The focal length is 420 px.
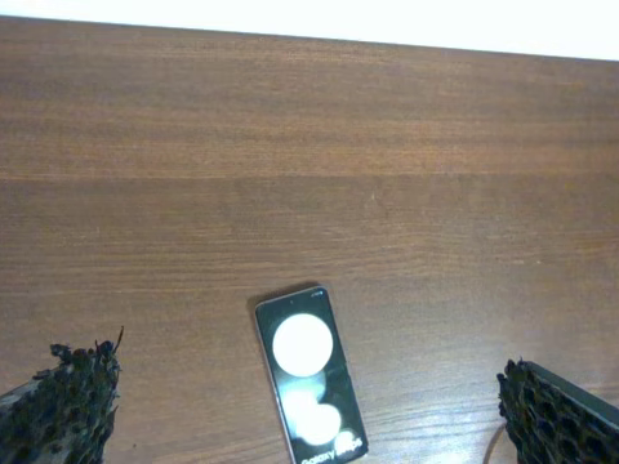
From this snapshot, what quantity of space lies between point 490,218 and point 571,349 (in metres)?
0.175

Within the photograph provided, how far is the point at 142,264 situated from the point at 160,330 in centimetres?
6.0

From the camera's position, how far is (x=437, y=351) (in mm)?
424

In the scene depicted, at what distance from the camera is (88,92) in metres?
0.379

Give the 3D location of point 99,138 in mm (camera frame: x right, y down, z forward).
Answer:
(-187, -84, 377)

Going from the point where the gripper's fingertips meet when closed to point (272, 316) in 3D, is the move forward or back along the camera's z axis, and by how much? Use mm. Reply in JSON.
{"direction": "forward", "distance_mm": 292}

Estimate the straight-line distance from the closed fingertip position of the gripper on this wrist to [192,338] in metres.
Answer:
0.304

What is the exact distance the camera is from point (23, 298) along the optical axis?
348 mm

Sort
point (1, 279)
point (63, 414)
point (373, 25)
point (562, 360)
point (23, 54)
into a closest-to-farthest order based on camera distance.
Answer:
1. point (63, 414)
2. point (1, 279)
3. point (23, 54)
4. point (373, 25)
5. point (562, 360)

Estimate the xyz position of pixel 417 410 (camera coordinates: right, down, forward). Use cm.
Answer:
(10.7, 17.7, 41.2)

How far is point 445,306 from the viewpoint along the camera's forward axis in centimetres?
43.2

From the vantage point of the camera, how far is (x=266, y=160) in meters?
0.409

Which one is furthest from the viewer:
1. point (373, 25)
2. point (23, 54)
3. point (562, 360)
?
point (562, 360)

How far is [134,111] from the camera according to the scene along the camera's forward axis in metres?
0.386

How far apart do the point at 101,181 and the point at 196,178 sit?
8.2cm

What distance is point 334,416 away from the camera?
0.389m

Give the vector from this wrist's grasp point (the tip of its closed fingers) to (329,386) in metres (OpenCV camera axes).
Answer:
(0.018, 0.110, 0.296)

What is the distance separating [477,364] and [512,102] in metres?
0.301

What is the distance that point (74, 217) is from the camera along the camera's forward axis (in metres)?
0.364

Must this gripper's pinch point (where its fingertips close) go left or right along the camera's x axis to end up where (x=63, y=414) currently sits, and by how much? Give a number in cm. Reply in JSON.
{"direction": "left", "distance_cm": 4.6}

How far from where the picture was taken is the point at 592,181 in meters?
0.497

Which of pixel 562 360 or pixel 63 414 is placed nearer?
pixel 63 414

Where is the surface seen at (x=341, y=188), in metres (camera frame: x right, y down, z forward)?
(0.032, -0.043, 0.423)

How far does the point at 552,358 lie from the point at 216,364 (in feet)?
1.185

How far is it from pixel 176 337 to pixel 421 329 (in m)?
0.237

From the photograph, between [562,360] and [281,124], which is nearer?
[281,124]

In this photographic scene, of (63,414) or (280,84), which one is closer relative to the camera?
(63,414)
